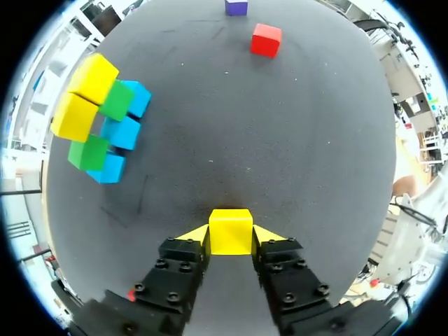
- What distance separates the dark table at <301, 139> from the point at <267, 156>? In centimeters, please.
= 3.9
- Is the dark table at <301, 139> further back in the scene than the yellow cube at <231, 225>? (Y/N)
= Y
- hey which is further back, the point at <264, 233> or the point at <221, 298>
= point at <221, 298>
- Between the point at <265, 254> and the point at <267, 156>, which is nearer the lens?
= point at <265, 254>
